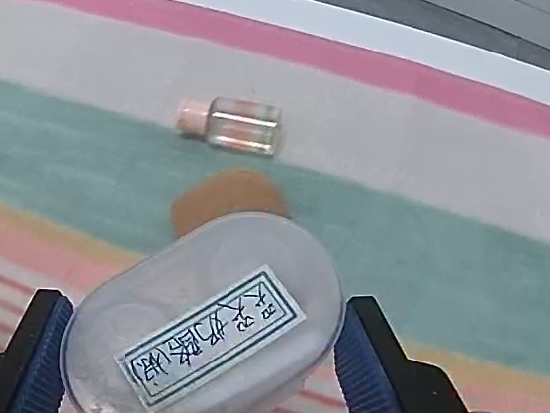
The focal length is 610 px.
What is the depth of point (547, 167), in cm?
35.4
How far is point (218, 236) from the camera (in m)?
0.121
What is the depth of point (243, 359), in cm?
10.4
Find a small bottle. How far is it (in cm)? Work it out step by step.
Position in the image: (231, 122)
Endpoints: (178, 113), (280, 133)
Span in pixels = sqrt((280 - 178)^2 + (133 - 113)^2) = 104 px
Real span: about 6.1 cm
Distance from the camera = focal length * real span / span in pixels = 610 * 6.1 / 104 = 35.8 cm
